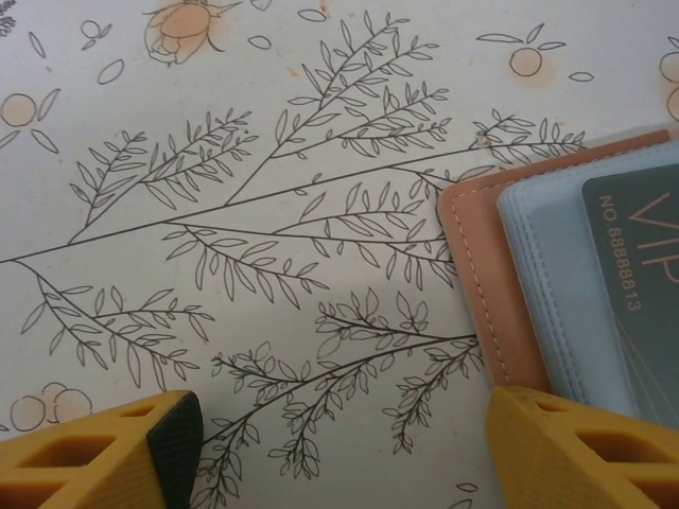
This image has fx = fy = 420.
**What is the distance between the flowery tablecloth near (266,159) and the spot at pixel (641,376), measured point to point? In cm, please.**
9.7 cm

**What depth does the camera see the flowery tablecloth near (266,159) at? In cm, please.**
10.5 cm

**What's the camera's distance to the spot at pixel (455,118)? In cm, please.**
10.6 cm

